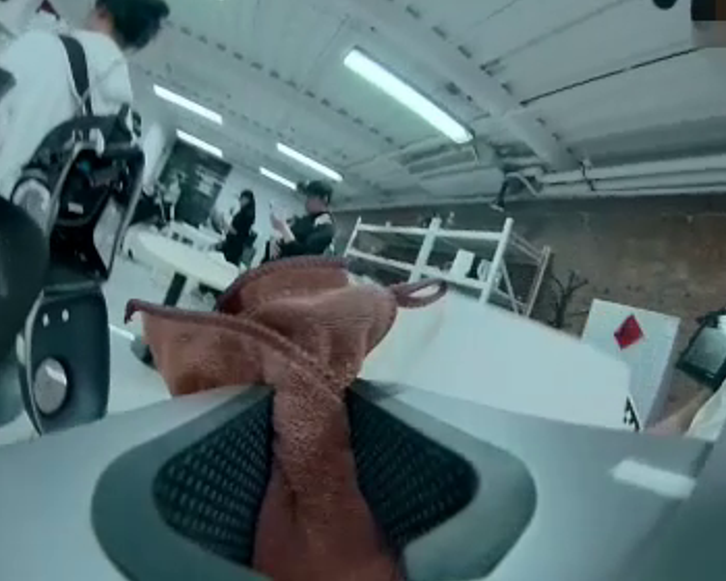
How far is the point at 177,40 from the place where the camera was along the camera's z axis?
8.145 feet

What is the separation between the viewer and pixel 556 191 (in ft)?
8.461

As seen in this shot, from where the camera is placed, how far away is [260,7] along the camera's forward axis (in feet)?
6.213

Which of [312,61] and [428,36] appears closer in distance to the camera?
[428,36]

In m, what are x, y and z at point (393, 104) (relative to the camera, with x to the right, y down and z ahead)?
(0.374, -1.921, 2.928)

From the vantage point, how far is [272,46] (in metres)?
2.453

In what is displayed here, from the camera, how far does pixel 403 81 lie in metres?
1.943

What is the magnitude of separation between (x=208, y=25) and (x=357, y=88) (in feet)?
5.904

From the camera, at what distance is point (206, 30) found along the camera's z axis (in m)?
2.367

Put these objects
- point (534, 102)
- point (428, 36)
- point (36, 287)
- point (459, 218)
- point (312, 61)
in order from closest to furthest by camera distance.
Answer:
point (36, 287) < point (428, 36) < point (534, 102) < point (312, 61) < point (459, 218)

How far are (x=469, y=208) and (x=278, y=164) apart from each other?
295.0 centimetres

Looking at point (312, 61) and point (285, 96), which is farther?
point (285, 96)

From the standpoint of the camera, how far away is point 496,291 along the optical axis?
2.558 m

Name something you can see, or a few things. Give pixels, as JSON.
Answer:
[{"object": "shade", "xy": [318, 357]}, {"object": "cloth", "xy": [301, 401]}]

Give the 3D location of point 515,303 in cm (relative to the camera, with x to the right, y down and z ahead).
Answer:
(131.2, 14.4, 267.3)

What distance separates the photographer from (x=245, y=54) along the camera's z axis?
8.903ft

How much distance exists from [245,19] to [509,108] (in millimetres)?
2525

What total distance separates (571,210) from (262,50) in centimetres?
350.2
